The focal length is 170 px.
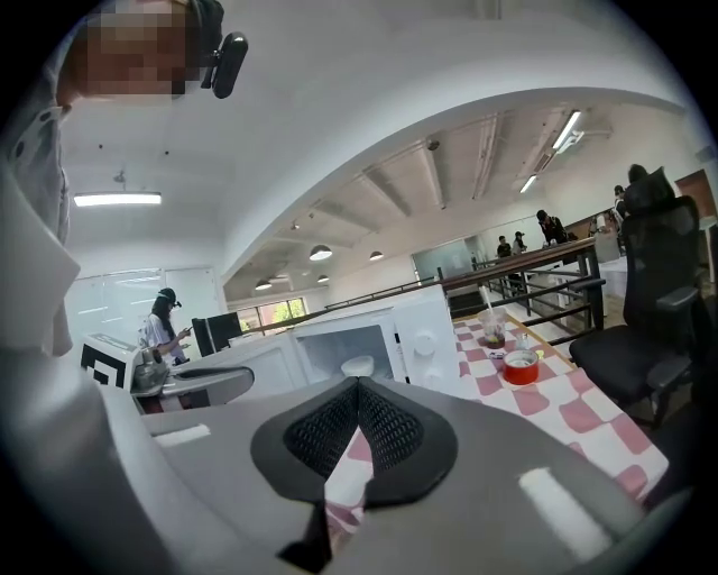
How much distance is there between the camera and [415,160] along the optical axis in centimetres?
350.0

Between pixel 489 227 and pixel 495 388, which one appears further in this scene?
pixel 489 227

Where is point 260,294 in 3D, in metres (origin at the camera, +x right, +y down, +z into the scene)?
(-3.529, 0.202, 5.534)

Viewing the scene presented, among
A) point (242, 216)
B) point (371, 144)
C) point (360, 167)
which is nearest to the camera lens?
point (371, 144)

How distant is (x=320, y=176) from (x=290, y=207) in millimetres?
539

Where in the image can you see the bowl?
(359, 366)

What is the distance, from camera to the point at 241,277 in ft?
16.849

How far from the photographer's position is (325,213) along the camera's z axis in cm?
468.9

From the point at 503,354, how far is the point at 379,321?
47.7 cm

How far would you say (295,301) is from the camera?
6463 millimetres

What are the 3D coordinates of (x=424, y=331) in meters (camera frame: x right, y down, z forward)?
(0.125, 0.083, 0.311)

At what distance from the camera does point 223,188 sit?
2582 mm

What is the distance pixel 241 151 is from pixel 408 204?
5.457 m

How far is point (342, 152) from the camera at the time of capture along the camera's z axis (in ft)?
4.510

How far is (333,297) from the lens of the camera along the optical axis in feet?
24.069

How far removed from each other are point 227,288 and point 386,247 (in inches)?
242.22

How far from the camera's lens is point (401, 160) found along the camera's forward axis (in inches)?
135.93
